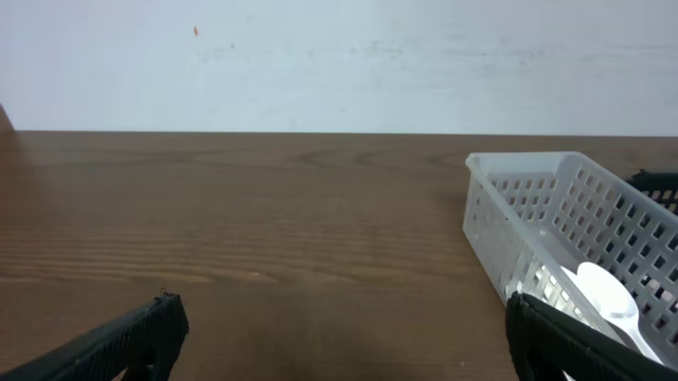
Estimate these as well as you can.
Operator: Can you tell how far pixel [656, 328] is from the camera, in inches? Just the number.
Robot: 10.6
Operator: I want to know how far pixel [428, 182] is from the camera. Measure in inches. Just the number.
Robot: 18.9
Operator: Is the gap between the camera and pixel [275, 119] smaller than 30 inches? (yes/no)
Robot: Yes.
Operator: Is the separation between pixel [311, 301] and the camera under 9 inches? (yes/no)
Robot: No.
Operator: Which is further into the scene, pixel [89, 355] or pixel [649, 20]?
Robot: pixel [649, 20]
Operator: Can you tell how far pixel [537, 155] is from the camera, in inches? Just the number.
Robot: 13.7
